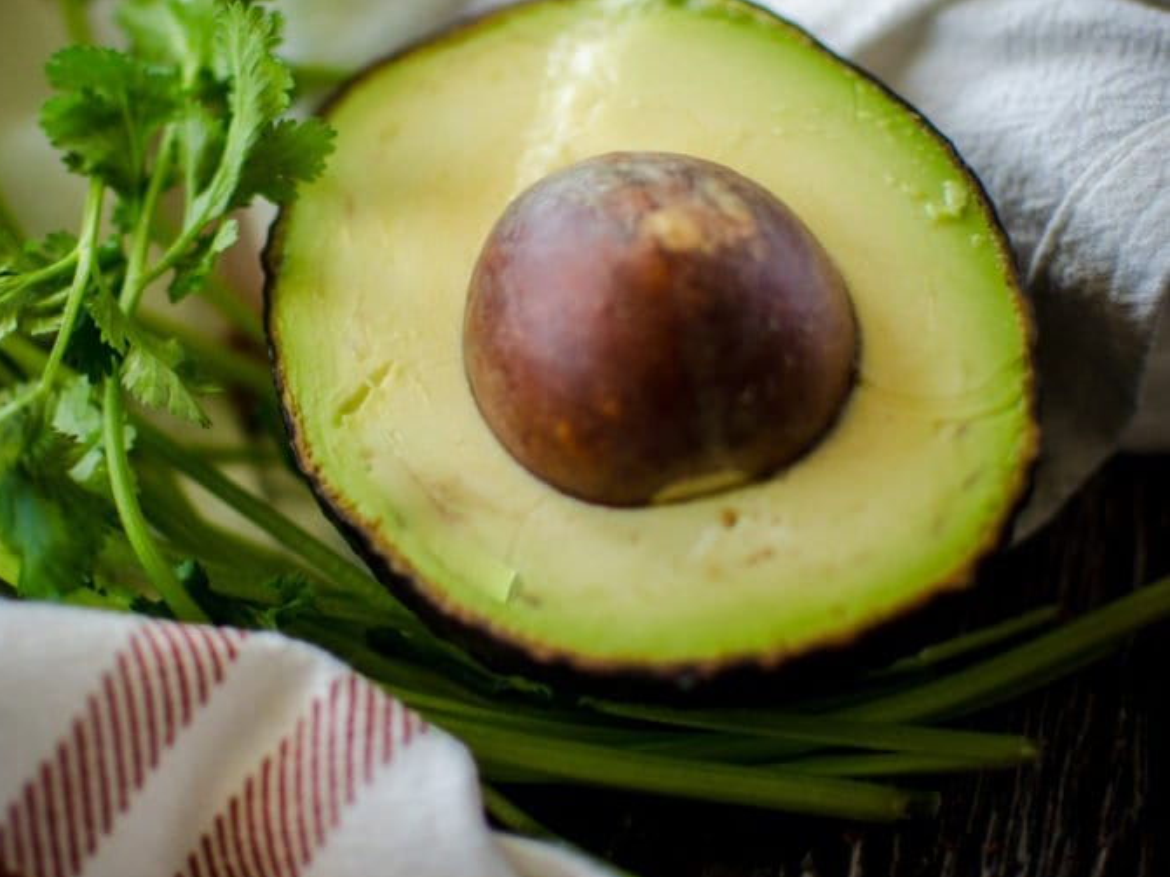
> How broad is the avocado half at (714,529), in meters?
0.073 meters
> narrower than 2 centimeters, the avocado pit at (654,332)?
No
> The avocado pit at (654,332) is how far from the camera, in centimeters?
29.7 centimeters
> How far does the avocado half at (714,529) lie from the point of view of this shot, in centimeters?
29.4 centimeters
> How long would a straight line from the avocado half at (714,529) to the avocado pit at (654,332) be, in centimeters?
2.1 centimeters
